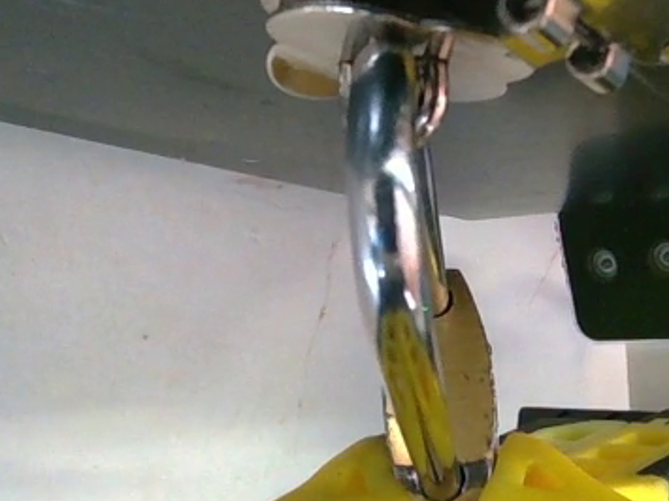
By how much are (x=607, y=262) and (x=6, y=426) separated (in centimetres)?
13.8

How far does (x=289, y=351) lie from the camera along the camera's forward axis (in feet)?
0.60

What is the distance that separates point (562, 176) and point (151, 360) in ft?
0.30

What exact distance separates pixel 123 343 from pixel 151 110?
0.06m

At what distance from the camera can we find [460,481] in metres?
0.08

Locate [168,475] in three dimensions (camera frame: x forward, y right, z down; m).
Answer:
(0.161, -0.033, 0.046)

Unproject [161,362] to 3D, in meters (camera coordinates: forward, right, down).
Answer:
(0.155, -0.034, 0.022)

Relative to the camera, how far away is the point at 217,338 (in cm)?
16.5

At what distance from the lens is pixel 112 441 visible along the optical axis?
0.15m

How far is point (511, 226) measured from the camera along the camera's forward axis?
0.26 m

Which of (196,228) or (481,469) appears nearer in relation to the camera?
(481,469)

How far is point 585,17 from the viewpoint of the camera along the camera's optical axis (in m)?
0.06

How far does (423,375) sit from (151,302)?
3.48 inches

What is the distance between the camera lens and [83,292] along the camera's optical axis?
140 mm

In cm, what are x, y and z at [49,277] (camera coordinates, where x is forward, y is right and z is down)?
(13.5, -4.8, 0.4)

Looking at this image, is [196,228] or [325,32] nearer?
[325,32]

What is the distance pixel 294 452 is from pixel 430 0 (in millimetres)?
145

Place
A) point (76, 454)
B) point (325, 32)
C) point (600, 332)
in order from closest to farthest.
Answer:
1. point (325, 32)
2. point (76, 454)
3. point (600, 332)

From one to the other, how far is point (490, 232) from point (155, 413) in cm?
13.6

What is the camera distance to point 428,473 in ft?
0.26

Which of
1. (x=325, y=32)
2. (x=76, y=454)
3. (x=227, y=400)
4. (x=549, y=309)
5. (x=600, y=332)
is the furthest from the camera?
(x=549, y=309)

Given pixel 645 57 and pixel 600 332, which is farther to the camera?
pixel 600 332

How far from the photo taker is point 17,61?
92 mm
